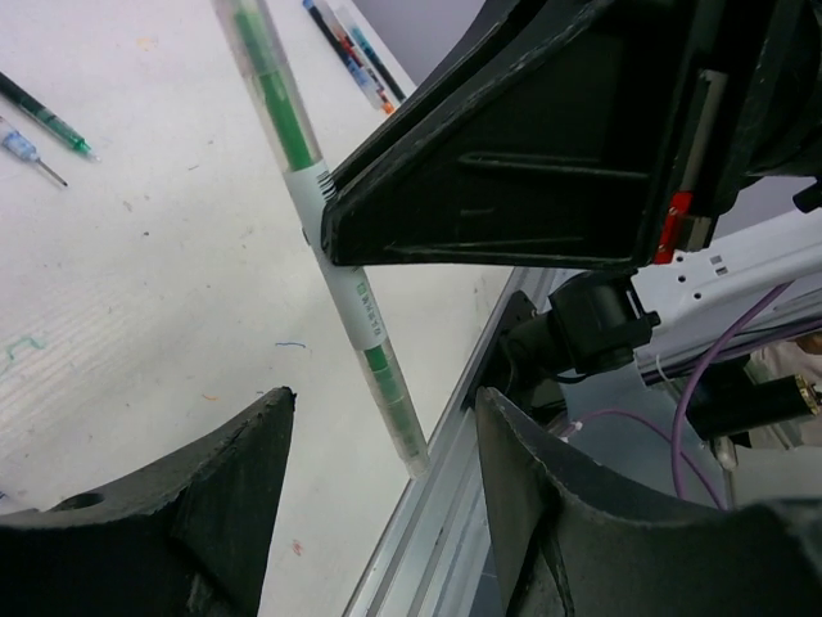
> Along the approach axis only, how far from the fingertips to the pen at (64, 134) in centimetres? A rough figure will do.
19
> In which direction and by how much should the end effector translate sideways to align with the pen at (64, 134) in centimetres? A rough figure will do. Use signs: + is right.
-20
